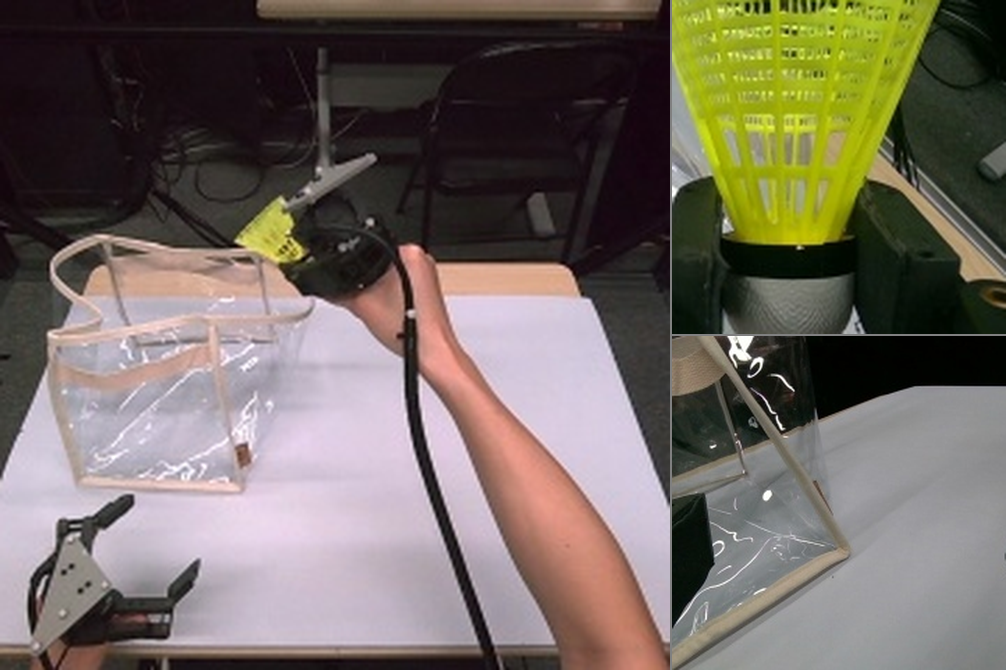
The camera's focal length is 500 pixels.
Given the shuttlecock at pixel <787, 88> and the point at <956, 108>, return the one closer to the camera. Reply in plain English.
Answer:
Of the shuttlecock at pixel <787, 88> and the point at <956, 108>, the shallower in depth is the shuttlecock at pixel <787, 88>.
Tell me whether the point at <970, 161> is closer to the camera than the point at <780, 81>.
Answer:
no
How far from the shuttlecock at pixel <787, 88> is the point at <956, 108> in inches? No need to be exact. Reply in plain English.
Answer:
The distance of the point at <956, 108> from the shuttlecock at pixel <787, 88> is about 62 inches.
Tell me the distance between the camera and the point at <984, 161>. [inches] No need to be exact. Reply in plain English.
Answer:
From where the picture was taken, the point at <984, 161> is about 57 inches away.
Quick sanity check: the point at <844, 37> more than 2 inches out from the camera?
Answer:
yes
